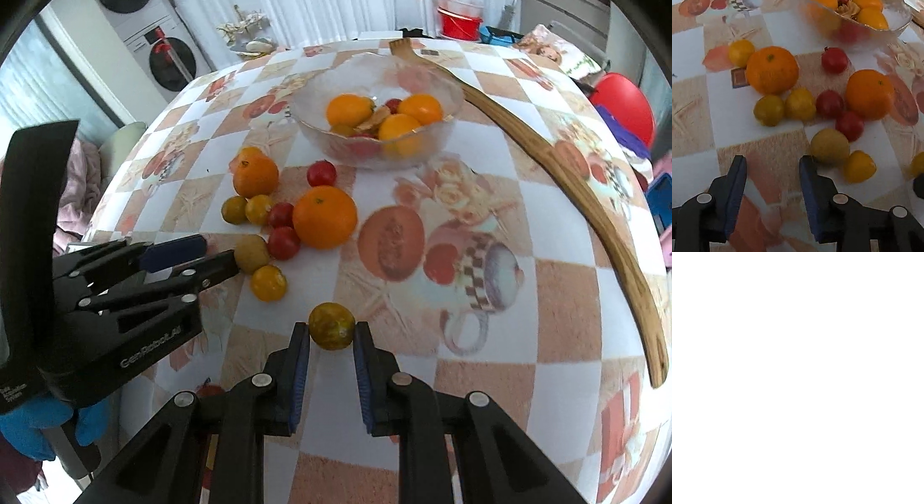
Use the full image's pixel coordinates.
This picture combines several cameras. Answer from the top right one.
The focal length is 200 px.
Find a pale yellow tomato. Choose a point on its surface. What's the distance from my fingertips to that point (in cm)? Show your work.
Where the fingertips would meet: at (772, 162), depth ≈ 13.1 cm
Pale yellow tomato: at (830, 146), depth ≈ 11.5 cm
Ahead = object depth - fingertip depth = 11.5 - 13.1 = -1.6 cm
Right of the fingertips ≈ 3.4 cm
Down from the fingertips ≈ -1.3 cm
Distance = √(ahead² + right² + down²) = √((-1.6)² + 3.4² + (-1.3)²) = 4.0 cm
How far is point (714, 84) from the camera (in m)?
0.154
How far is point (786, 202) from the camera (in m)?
0.117
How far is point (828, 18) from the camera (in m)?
0.130
